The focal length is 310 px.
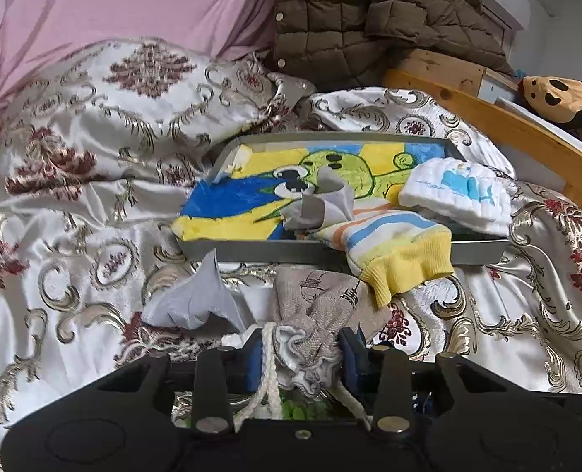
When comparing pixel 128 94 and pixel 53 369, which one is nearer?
pixel 53 369

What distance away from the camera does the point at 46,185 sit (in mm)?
337

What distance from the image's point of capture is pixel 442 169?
1.038 ft

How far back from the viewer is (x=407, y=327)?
0.833ft

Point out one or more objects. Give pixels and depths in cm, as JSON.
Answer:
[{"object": "beige pouch", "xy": [320, 308], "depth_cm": 15.4}, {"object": "patterned bedspread", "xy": [71, 225], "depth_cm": 32.9}]

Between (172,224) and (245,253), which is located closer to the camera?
(245,253)

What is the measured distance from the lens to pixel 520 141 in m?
0.40

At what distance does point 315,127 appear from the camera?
0.64m

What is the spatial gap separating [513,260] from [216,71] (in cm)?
58.3

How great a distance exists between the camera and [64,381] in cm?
17.6

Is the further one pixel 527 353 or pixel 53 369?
pixel 527 353

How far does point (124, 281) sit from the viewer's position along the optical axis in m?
0.28

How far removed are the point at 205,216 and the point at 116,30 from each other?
67.5 cm

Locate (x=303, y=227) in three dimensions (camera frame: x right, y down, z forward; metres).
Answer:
(0.012, -0.008, 0.302)

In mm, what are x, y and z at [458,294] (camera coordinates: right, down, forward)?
(166, 56, 272)

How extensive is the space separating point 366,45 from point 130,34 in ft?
2.00

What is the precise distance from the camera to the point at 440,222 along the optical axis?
0.28 m

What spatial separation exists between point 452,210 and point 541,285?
0.552 ft
